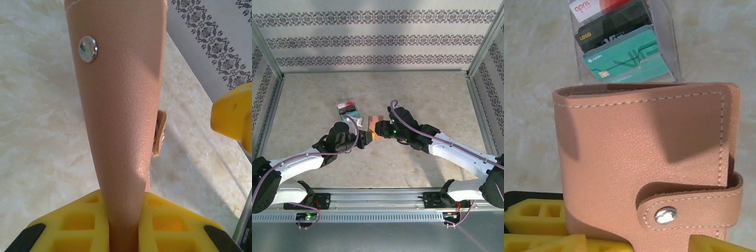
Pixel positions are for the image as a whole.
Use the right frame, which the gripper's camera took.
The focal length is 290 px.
Aiming the tool tip at the holder at column 644, row 152 without moving forward requires 3 mm to the right and 20 mm up.
The Euclidean distance from the gripper fingertips to the black card at column 614, row 27 is 269 mm.
With respect to the fingers, the teal card at column 624, row 62 is located on the left.
The silver snap at column 662, row 216 is positioned to the gripper's right.
In the wrist camera image, the vertical offset of the teal card at column 624, row 62 from the gripper's pointing line is 14 mm up.
In the gripper's forward direction, the gap from the tips to the holder at column 644, row 152 measures 30 mm.
Depth-wise, along the approach, the silver snap at column 662, row 216 lies in front of the fingers by 24 mm.
